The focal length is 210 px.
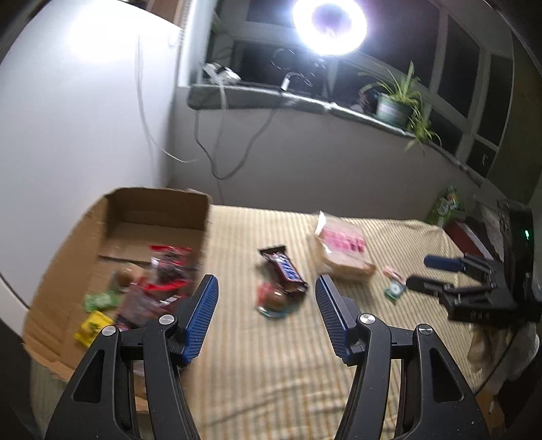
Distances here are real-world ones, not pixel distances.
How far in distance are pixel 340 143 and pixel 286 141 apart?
18.2cm

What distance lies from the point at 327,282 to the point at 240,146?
23.30 inches

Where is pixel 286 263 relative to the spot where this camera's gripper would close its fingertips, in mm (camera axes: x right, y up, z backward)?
(24, -12, -129)

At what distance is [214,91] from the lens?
49.6cm

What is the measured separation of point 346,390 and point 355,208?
2.397 ft

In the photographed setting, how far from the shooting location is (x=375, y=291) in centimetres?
26.5

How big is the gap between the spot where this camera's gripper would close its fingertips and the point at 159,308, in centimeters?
11.2

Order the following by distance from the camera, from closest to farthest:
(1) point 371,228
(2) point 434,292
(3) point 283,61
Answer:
1. (2) point 434,292
2. (1) point 371,228
3. (3) point 283,61

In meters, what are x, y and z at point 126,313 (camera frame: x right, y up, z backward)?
(-0.137, -0.085, -0.156)

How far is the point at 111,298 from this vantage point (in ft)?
0.583

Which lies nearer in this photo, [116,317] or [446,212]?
[116,317]

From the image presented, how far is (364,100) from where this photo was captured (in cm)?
107.8

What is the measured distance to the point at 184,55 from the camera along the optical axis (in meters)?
0.443

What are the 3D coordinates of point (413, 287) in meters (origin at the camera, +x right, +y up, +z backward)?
(0.146, -0.062, -0.165)

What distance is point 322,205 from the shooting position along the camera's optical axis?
0.769 m

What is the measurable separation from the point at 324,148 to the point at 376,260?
1.446ft

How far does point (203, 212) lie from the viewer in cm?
28.3

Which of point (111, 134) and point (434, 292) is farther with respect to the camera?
point (111, 134)

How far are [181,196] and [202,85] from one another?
0.442 m

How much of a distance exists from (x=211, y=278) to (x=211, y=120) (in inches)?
22.69

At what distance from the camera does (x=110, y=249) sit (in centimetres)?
22.9

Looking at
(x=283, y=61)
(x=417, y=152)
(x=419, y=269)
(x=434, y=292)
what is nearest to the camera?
(x=434, y=292)

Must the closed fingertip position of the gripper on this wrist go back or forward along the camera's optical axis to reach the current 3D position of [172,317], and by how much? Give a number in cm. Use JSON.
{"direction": "back", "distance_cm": 5.5}

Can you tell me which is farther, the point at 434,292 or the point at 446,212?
the point at 446,212

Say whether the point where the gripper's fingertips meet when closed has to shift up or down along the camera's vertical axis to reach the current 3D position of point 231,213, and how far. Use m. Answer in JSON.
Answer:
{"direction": "up", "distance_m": 0.055}

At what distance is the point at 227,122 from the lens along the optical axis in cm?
56.3

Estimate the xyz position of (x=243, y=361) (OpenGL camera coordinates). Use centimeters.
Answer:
(-2.3, -13.1, -17.0)
